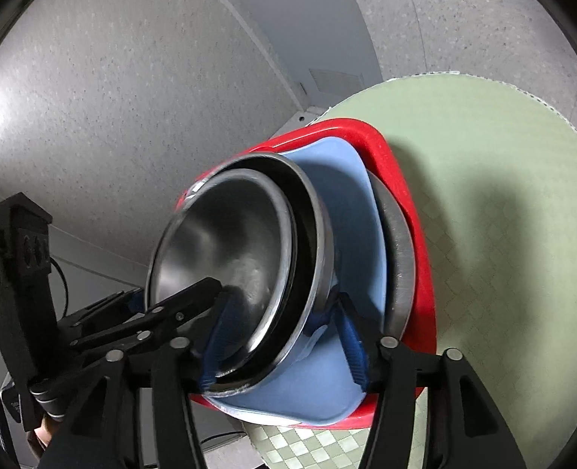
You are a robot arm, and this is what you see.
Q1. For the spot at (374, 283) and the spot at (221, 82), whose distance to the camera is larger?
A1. The spot at (221, 82)

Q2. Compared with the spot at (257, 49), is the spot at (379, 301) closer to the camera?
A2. Yes

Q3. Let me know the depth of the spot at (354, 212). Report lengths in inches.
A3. 5.1 in

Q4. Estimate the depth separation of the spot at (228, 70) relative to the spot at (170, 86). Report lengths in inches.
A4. 6.5 in

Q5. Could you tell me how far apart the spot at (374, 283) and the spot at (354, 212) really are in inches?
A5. 1.7 in

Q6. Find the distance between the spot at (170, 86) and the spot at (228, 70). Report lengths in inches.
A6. 16.3 in

